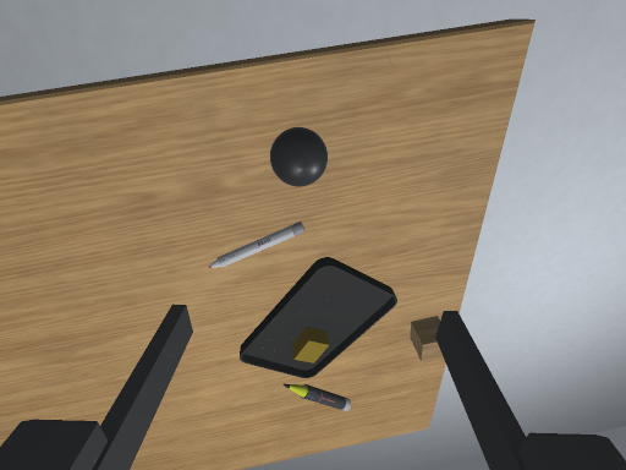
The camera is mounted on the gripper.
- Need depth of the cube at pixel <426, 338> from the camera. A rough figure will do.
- 38 cm
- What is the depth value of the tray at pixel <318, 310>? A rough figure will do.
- 36 cm
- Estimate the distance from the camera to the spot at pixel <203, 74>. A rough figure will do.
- 21 cm
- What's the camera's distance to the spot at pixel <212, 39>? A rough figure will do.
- 96 cm
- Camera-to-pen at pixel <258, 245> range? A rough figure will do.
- 28 cm
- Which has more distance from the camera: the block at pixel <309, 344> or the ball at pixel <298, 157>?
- The block
